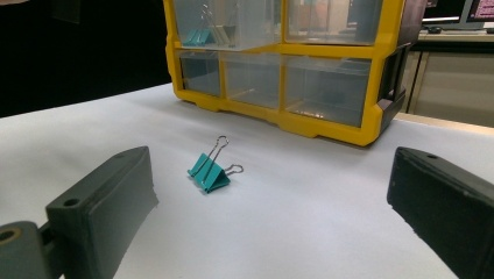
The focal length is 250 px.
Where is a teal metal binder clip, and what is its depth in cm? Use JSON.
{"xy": [210, 176], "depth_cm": 24.6}
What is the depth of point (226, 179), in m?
0.253
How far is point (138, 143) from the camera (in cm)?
35.2
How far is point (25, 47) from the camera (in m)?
0.917
